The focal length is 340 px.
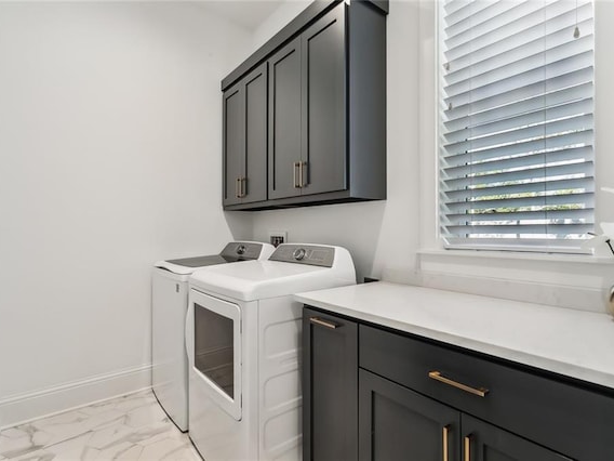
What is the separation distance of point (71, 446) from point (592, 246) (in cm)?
247

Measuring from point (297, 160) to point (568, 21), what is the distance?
127 cm

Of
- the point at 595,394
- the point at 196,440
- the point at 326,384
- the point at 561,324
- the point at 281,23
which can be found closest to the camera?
the point at 595,394

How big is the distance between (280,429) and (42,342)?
1.61m

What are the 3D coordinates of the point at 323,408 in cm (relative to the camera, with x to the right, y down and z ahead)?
(6, 69, 133)

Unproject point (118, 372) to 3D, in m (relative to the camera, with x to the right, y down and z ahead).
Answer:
(-1.27, 0.96, 2.28)

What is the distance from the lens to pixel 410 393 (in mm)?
1016

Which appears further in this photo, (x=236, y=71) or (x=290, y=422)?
(x=236, y=71)

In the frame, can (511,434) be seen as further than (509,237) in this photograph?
No

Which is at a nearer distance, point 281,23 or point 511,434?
point 511,434

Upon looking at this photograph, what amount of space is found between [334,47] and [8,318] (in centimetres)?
234

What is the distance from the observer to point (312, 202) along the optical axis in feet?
6.91

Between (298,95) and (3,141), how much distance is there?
66.7 inches

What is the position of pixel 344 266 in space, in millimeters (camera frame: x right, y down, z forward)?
(192, 187, 1762)

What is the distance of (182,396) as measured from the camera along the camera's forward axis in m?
1.84

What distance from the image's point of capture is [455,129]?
5.07ft

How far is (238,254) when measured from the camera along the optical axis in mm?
2468

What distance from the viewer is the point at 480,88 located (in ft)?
4.75

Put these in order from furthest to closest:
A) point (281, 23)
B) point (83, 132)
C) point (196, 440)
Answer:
point (281, 23), point (83, 132), point (196, 440)

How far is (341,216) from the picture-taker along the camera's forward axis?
2094 millimetres

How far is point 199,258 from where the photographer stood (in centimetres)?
239

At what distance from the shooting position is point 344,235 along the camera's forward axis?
6.79 ft

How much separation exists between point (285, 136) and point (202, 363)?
133cm
